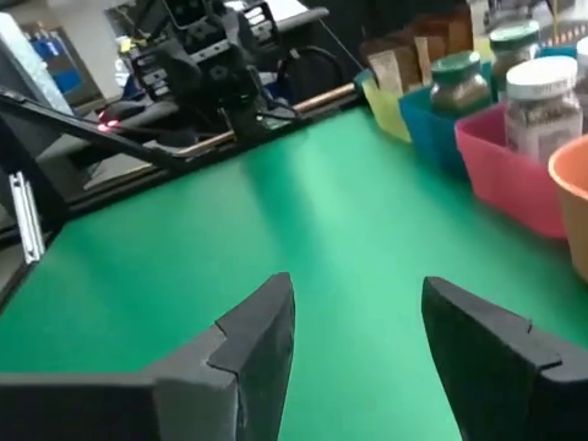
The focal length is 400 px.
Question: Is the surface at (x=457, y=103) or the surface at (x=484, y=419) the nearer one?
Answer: surface at (x=484, y=419)

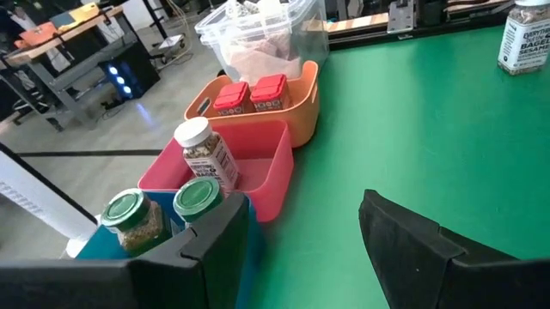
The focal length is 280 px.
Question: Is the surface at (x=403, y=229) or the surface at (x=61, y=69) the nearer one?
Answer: surface at (x=403, y=229)

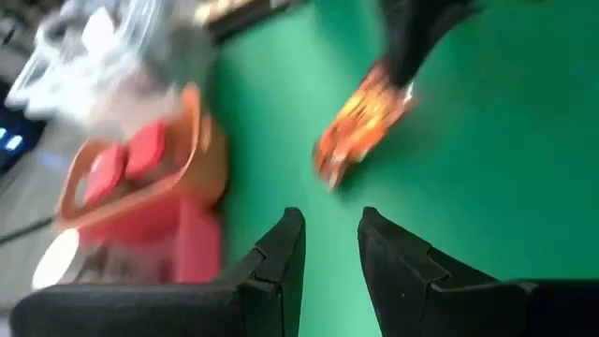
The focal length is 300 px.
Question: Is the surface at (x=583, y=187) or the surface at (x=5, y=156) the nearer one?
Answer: surface at (x=583, y=187)

